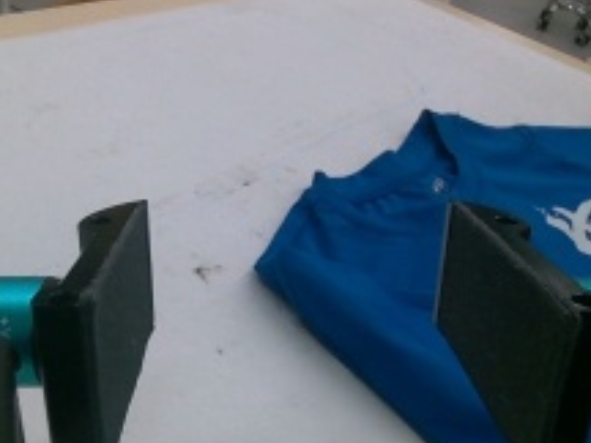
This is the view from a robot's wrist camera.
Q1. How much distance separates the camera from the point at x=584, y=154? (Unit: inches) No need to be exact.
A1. About 17in from the camera.

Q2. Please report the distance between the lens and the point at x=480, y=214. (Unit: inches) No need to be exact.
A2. 4in or so.

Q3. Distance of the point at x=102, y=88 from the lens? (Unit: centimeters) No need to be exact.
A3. 37cm, roughly.

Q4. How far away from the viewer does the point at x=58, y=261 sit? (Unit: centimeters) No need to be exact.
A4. Close to 24cm.

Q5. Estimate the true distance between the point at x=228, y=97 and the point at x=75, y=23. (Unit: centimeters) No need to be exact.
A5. Looks like 14cm.

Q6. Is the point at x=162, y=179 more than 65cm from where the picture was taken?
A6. no

